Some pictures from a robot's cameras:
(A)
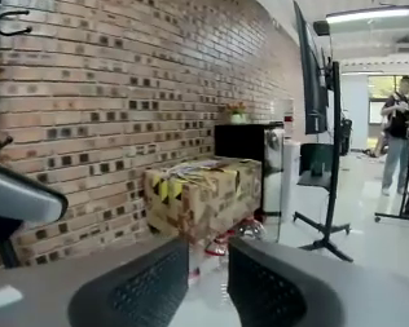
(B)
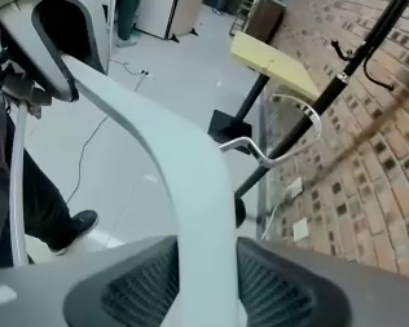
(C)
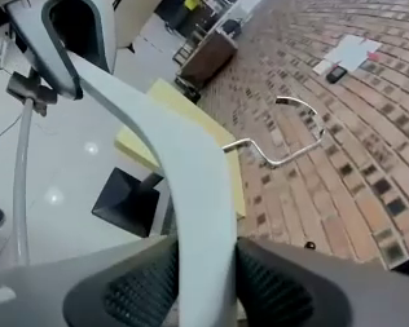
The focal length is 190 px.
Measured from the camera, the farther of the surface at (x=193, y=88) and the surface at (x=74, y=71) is the surface at (x=193, y=88).
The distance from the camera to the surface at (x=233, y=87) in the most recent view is 189 cm.
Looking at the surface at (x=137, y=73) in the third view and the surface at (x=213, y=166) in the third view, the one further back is the surface at (x=137, y=73) in the third view.
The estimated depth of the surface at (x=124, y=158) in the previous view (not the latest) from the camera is 120 cm.
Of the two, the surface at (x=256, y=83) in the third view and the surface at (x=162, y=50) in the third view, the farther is the surface at (x=162, y=50) in the third view.
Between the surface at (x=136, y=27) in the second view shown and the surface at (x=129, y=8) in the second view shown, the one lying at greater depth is the surface at (x=136, y=27) in the second view shown.
